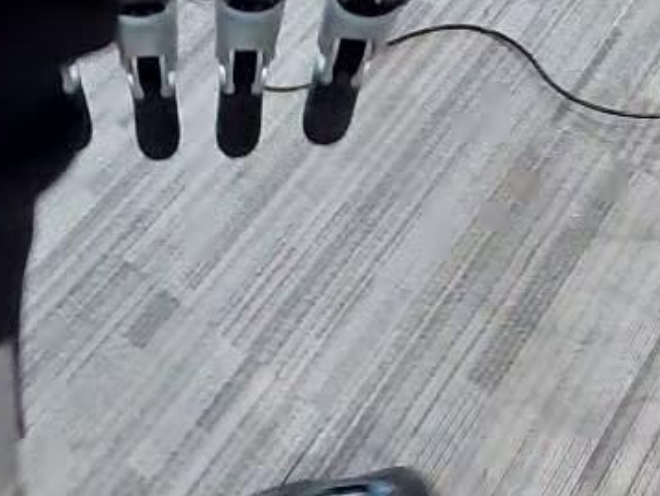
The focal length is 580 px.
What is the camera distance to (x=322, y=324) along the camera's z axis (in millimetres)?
592

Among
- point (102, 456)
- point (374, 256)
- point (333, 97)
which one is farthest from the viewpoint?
point (374, 256)

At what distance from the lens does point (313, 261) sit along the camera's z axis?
0.61m

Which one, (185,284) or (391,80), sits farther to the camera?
(391,80)

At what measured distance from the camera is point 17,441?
11.6 centimetres

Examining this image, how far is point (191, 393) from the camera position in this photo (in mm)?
546

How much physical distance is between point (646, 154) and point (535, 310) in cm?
23.1

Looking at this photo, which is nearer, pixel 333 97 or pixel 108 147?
pixel 333 97

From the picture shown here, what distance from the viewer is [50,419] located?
1.688ft

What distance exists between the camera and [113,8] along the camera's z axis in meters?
0.08

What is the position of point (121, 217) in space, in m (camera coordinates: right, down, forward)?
(-0.226, -0.034, 0.602)

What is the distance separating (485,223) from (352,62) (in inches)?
20.85

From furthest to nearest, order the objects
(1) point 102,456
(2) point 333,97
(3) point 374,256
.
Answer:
(3) point 374,256, (1) point 102,456, (2) point 333,97

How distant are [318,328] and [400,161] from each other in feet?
0.70

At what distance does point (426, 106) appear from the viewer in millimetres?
703

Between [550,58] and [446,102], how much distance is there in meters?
0.14

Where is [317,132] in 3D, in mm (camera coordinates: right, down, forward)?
(-4, -35, 176)

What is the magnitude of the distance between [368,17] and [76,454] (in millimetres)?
509

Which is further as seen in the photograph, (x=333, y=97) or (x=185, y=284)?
(x=185, y=284)

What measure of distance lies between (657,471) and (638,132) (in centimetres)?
36.3

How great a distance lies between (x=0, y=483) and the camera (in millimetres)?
114

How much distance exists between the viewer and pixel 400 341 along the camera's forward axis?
59.7 cm

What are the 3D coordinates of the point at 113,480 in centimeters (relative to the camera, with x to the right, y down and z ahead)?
(-19.9, 21.6, 50.6)
